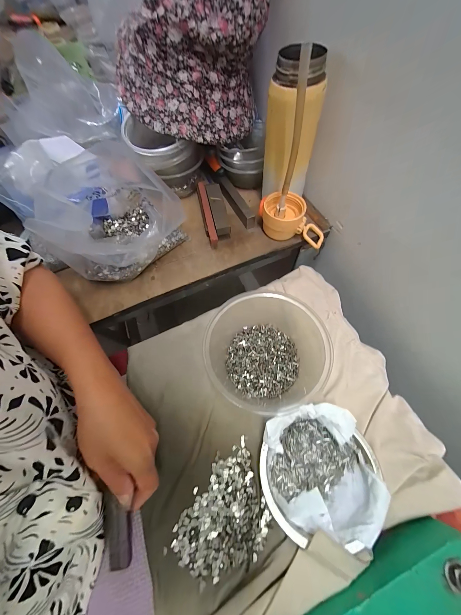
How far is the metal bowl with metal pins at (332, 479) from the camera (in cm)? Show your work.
Edges: (304, 405), (304, 549)
Real span ≈ 15.5 cm
Span in pixels = 549 - 405 = 144 px
Focal length ≈ 220 px
Distance = focal length × real span / span in pixels = 220 × 15.5 / 144 = 23.7 cm
